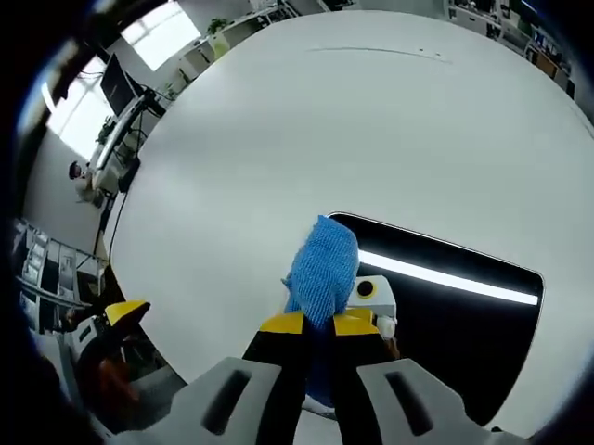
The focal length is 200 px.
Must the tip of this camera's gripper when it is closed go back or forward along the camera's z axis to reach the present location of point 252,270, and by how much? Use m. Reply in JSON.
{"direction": "forward", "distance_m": 0.038}

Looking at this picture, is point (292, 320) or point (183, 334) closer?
point (292, 320)

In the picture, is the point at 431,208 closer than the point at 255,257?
Yes

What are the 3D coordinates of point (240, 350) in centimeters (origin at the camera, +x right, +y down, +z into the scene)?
(-6.1, 11.5, 14.3)

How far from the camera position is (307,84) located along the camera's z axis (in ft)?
0.795

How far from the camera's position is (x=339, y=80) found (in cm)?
22.9

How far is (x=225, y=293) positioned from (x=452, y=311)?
19.5 centimetres

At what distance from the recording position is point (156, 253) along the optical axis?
0.215m

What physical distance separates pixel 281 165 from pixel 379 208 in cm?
10.7

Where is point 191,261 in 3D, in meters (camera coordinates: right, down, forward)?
(-0.131, 0.042, 0.189)

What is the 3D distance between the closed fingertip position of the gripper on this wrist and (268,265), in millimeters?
61

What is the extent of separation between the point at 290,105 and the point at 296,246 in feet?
0.644

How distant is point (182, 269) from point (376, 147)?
250 mm

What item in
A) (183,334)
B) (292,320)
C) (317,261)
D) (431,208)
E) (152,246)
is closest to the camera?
(292,320)

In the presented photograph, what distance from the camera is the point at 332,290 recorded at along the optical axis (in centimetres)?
10.5

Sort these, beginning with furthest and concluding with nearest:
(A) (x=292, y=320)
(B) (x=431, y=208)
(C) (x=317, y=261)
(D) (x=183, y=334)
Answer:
(D) (x=183, y=334) → (B) (x=431, y=208) → (C) (x=317, y=261) → (A) (x=292, y=320)

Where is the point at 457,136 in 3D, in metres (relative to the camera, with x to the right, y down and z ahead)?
(0.164, -0.097, 0.152)

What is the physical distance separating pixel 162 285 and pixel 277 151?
0.223 meters

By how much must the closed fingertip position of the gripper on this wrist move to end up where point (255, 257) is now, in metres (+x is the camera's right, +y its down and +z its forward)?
(-0.058, -0.026, 0.041)

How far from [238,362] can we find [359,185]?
0.509ft

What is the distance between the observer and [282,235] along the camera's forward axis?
0.169 meters

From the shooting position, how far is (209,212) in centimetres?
20.4

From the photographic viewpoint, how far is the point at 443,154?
15.1 cm

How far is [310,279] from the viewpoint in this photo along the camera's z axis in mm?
107

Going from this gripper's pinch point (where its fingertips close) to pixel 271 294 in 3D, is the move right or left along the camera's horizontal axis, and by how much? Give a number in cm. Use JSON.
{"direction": "left", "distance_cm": 4.2}

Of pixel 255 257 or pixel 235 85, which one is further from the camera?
pixel 235 85

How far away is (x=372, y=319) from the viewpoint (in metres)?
0.112
